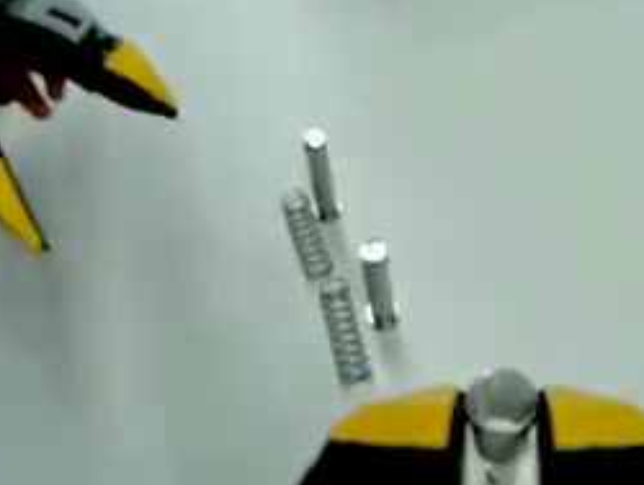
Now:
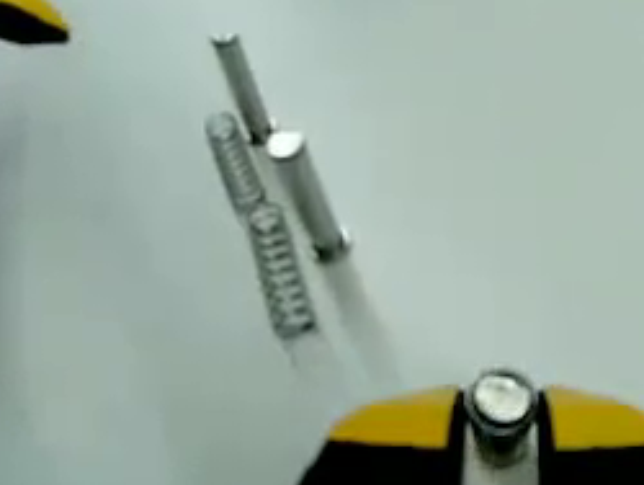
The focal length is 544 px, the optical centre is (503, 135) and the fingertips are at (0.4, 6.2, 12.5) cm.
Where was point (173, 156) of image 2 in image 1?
[243, 208]
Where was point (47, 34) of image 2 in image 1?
[155, 107]
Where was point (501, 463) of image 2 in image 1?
[501, 463]
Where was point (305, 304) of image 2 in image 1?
[362, 360]
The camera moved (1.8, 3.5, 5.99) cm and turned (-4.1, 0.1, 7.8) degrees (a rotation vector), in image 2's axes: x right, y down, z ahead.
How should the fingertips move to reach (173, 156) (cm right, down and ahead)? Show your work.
Same point in image 1: (243, 208)
Lens distortion: too large to triangulate
Estimated depth ≈ 22.4 cm
Right of the camera ≈ -15.6 cm
Down from the camera ≈ 1.0 cm
Offset = (right, down, depth) − fingertips = (-15.6, 1.0, 22.4) − (0.4, 6.2, 12.5) = (-16.0, -5.2, 9.9) cm
Would closing now pinch that exact spot? no
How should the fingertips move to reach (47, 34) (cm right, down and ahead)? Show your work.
Same point in image 1: (155, 107)
Lens distortion: too large to triangulate
Estimated depth ≈ 16.2 cm
Right of the camera ≈ -18.7 cm
Down from the camera ≈ -4.2 cm
Offset = (right, down, depth) − fingertips = (-18.7, -4.2, 16.2) − (0.4, 6.2, 12.5) = (-19.1, -10.4, 3.7) cm
Would closing now pinch that exact spot? no
